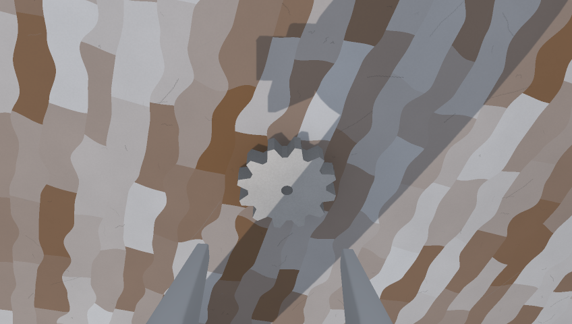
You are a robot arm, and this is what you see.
As seen in the photo, which lies farther from the camera: the gear at <287, 182> or point <366, 231>?
point <366, 231>
For my depth test, please say which of point <30, 142> and point <94, 308> is the farther object.
point <94, 308>
what is distance between the gear at <287, 182> and point <471, 42>
around 11.3 centimetres
From the camera, how far is point <517, 252>?
around 28.6 centimetres
I need to know: is point <208, 121> over 10 centimetres from the camera?
yes
the depth at point <471, 42>?
around 21.0 centimetres
How far is point <249, 275> from where the picture was taken?
around 29.2 centimetres
Please give distance of point <366, 231> from point <249, 275>.
around 8.1 centimetres
